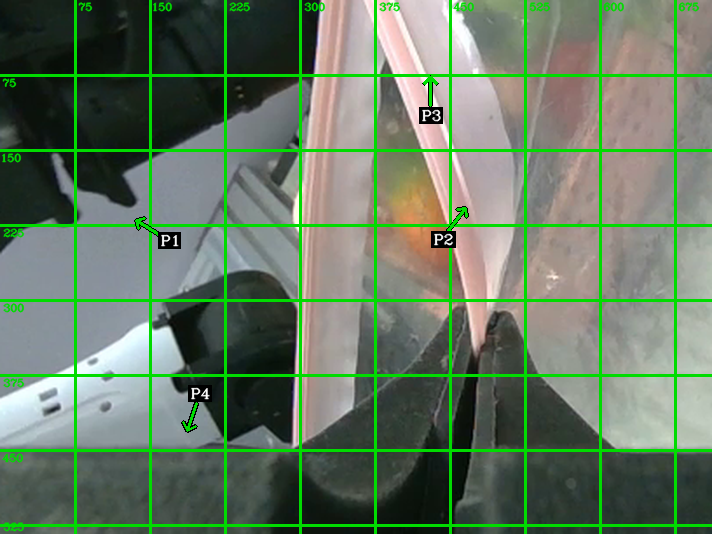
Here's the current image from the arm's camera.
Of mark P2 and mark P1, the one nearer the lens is mark P2.
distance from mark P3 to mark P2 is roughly 23 mm
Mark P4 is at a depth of 432 mm.
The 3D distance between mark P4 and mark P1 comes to 344 mm.
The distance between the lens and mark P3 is 124 mm.
